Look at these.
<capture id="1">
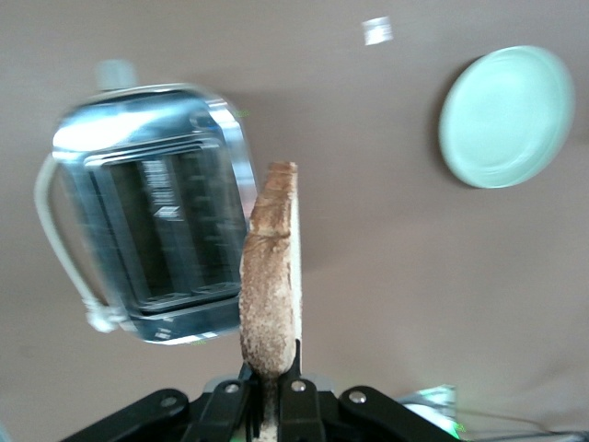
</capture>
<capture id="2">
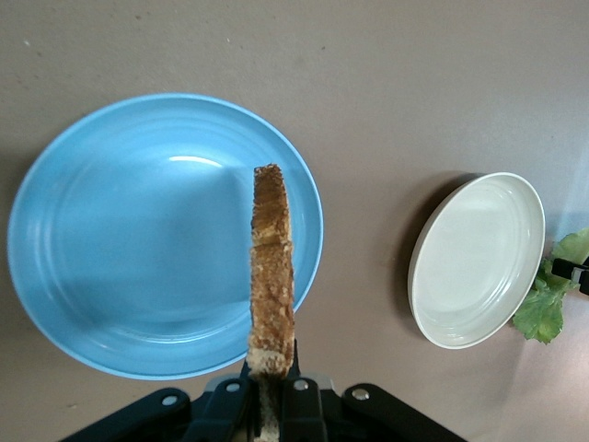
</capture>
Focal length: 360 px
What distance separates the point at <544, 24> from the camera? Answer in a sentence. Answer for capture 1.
The range from the camera to the point at <544, 24> is 504 mm.
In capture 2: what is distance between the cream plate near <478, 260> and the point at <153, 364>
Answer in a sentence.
The distance separating the cream plate near <478, 260> and the point at <153, 364> is roughly 349 mm.
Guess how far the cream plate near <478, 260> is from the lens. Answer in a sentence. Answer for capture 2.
The distance from the camera to the cream plate near <478, 260> is 405 mm.
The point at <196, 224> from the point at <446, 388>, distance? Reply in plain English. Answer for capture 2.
Straight-line distance, the point at <196, 224> to the point at <446, 388>: 390 mm.
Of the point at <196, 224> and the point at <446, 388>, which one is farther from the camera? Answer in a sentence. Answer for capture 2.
Of the point at <446, 388> and the point at <196, 224>, the one with the larger depth is the point at <446, 388>.
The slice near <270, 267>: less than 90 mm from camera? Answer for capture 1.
No.
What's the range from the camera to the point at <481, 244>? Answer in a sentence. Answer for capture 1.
From the lens, the point at <481, 244> is about 605 mm away.
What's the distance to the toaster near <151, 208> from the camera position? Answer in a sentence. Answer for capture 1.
Measured from the camera, the toaster near <151, 208> is 323 mm away.
